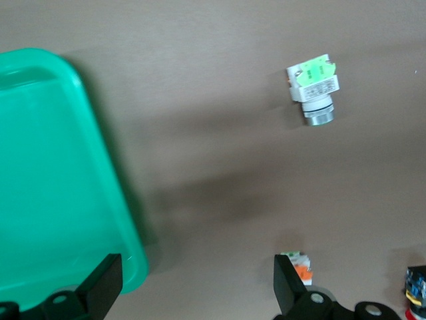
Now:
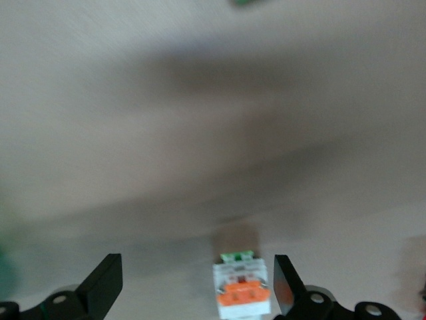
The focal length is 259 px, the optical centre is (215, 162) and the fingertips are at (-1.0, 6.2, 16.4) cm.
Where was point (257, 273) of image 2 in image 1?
[305, 262]
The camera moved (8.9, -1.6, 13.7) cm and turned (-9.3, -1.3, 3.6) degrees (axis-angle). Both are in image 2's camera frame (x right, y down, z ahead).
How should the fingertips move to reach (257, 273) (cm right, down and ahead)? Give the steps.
In image 1: (305, 262)
Lens distortion: small
With the camera's turn undone = (305, 262) rotated by (9.3, 1.3, -3.6) degrees = (312, 211)
Parallax in y = 211 - 273 = -62 px
Pixels from centre = 211 - 162 = 49 px
Depth = (focal length · move down - pixels from centre · move ahead) / parallax = (259 · (-1.6) - 49 · 13.7) / (-62) = (-414.4 - 671.3) / (-62) = -1085.7 / (-62) = 17.5 cm
Right of the camera = (x - centre x) · depth / focal length = (257 - 215) · 17.5 / 259 = 2.8 cm
Down from the camera = (y - centre y) · depth / focal length = (273 - 162) · 17.5 / 259 = 7.5 cm
From the fingertips = (right, down, depth) - fingertips = (2.8, 7.5, 17.5) - (-1.0, 6.2, 16.4) = (3.8, 1.3, 1.1) cm
Is that point where the fingertips would close? maybe
